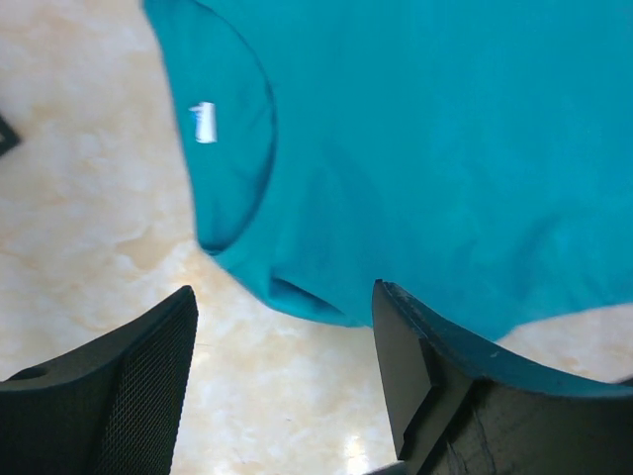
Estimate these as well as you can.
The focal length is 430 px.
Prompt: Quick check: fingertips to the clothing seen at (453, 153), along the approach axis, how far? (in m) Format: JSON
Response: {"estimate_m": 0.211}

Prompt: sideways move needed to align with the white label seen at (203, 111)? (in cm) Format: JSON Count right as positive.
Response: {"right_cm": -6.1}

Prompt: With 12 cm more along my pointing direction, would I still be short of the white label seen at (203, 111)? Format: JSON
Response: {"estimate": true}

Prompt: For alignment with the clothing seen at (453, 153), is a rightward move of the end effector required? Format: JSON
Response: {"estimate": true}

